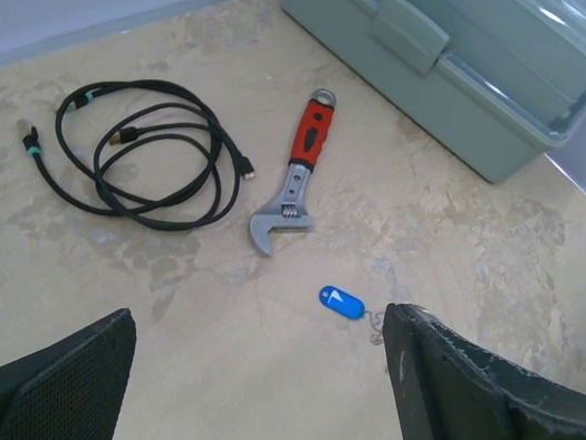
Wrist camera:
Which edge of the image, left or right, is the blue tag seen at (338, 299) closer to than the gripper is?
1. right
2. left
1
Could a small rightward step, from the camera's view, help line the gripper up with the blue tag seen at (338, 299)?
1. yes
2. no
1
